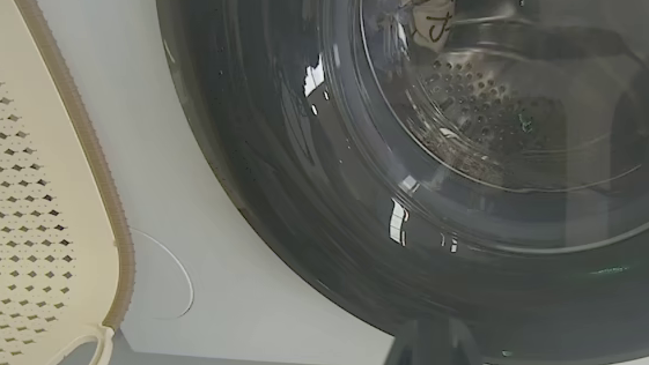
The point at (196, 112) sits forty centimetres from the camera.
Between the point at (81, 239) and the point at (245, 109), the one that lies farther from the camera is the point at (81, 239).
From the lens, the point at (371, 247) is about forty-four centimetres away.
